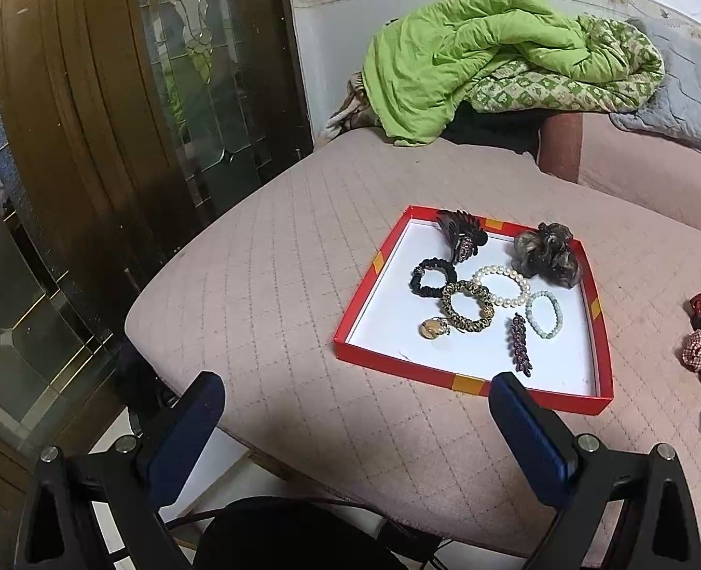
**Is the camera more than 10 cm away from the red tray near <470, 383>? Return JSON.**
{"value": true}

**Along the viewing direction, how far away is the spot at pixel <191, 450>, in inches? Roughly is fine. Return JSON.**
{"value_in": 3}

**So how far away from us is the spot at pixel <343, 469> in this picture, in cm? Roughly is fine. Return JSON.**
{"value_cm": 23}

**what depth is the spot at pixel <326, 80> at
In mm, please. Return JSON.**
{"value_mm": 1056}

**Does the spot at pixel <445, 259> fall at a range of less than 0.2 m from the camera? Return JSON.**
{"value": false}

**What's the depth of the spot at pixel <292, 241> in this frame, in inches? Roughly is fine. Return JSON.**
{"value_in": 18}

